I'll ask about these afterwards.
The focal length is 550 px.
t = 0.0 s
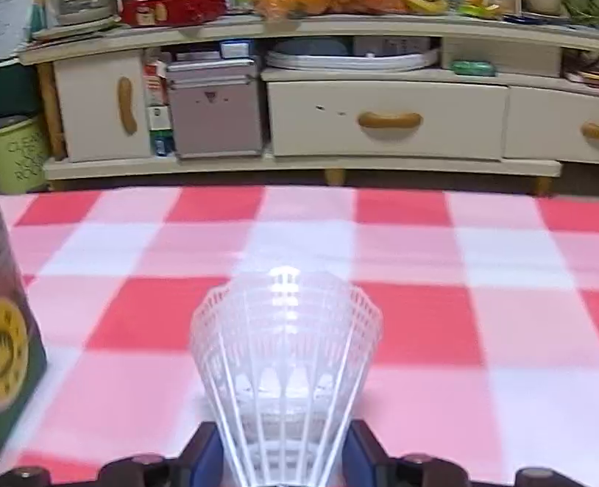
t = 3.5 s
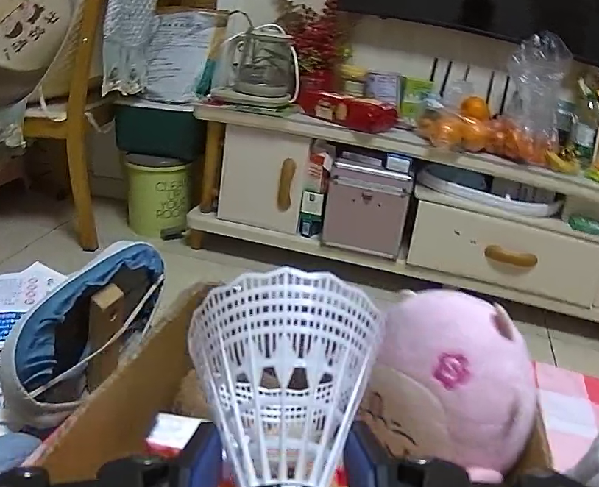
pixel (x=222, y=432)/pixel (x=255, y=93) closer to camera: pixel (x=222, y=432)
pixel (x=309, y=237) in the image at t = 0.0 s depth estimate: 26.2cm
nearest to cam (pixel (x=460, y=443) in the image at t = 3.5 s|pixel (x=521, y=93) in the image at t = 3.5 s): pixel (x=460, y=443) in the image at t = 3.5 s
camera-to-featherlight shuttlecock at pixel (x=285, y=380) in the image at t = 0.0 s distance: 12.3cm
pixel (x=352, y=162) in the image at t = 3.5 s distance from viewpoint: 128.9cm
